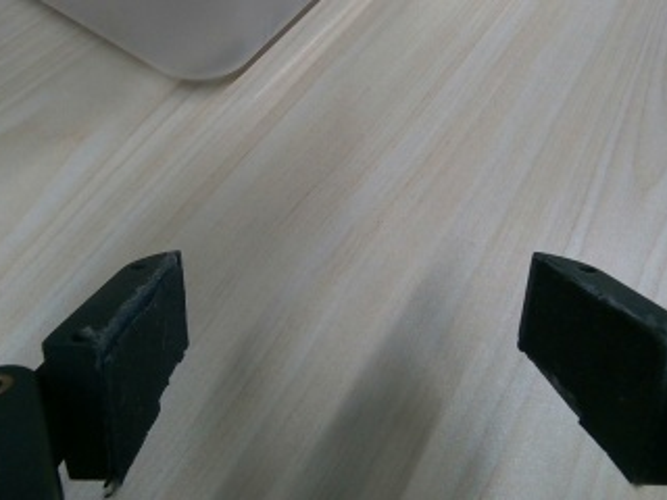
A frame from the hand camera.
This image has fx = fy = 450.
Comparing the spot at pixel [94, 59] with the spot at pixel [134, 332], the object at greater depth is the spot at pixel [94, 59].
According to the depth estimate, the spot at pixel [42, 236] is 0.132 m from the camera.
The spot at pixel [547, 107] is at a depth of 0.175 m.
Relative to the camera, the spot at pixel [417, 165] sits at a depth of 0.158 m.
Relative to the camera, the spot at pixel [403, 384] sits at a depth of 0.126 m.
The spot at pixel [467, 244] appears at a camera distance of 0.147 m.
